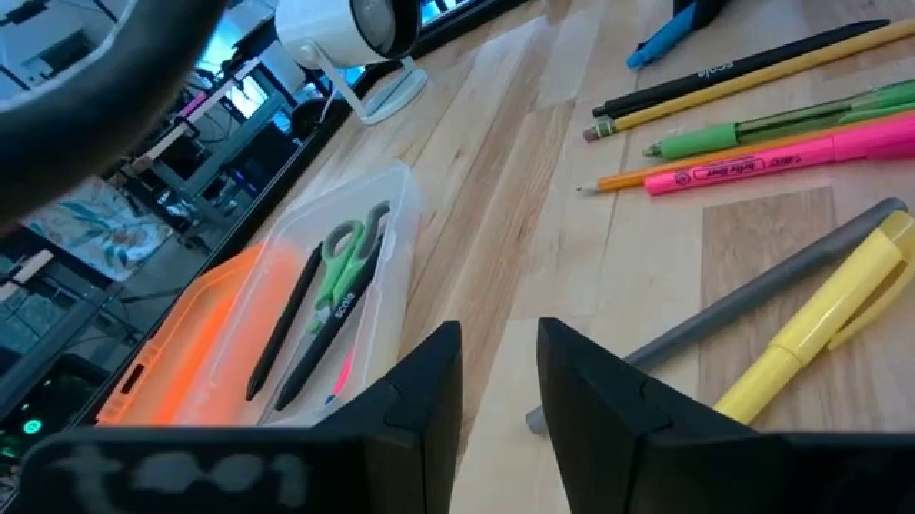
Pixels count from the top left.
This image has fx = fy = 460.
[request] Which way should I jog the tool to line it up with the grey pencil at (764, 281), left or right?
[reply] right
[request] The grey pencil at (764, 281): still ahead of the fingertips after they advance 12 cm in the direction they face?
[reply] No
